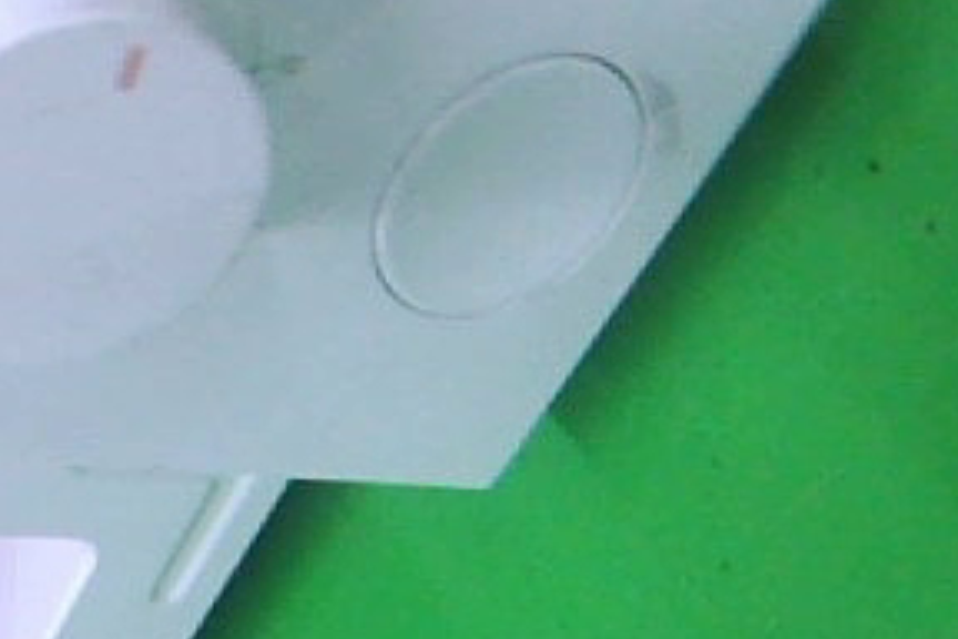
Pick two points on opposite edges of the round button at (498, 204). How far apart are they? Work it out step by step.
Real span ≈ 3.3 cm
Endpoints: (401, 302), (625, 78)
Span in the image = sqrt((625 - 401)^2 + (302 - 78)^2) = 317 px
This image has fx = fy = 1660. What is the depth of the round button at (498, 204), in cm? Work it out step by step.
Distance from the camera = focal length * real span / span in the image = 1660 * 3.3 / 317 = 17.3 cm
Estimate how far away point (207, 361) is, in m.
0.18
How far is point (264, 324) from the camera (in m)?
0.18
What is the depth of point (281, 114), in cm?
16.1
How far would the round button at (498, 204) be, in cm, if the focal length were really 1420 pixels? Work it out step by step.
Distance from the camera = focal length * real span / span in the image = 1420 * 3.3 / 317 = 14.8 cm
